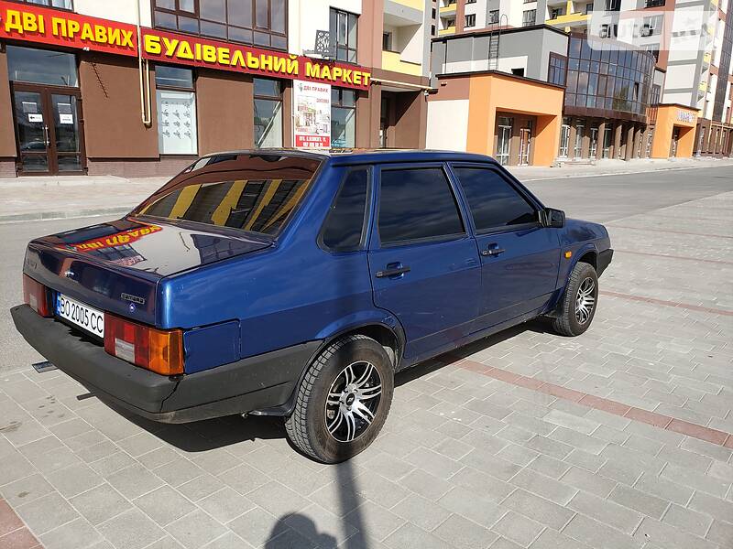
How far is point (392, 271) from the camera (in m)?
2.375
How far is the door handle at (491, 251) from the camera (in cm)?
299.1
